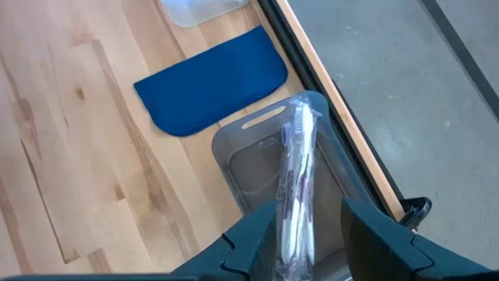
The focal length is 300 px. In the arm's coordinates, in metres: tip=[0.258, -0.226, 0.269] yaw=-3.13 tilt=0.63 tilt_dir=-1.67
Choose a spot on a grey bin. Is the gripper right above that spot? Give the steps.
Grey bin: at (271, 165)
Going straight down, the gripper lands at: (278, 233)
Error right in the image ≈ -0.010 m
Error up in the image ≈ 0.086 m
Image right, in the arm's axes = (cos(yaw), sin(yaw)) = (cos(-3.13), sin(-3.13)) = (-1.000, -0.012)
Image up, in the arm's axes = (-sin(yaw), cos(yaw)) = (0.012, -1.000)
Move = error right · image right + error up · image up = -0.010 · (-1.000, -0.012) + 0.086 · (0.012, -1.000) = (0.011, -0.086) m
Target = tip + move = (0.258, -0.226) + (0.011, -0.086) = (0.269, -0.312) m
Length of the move = √(0.011² + (-0.086)²) = 0.087 m
Lined up (within 0.02 m)? 0.087 ≥ 0.02, so no
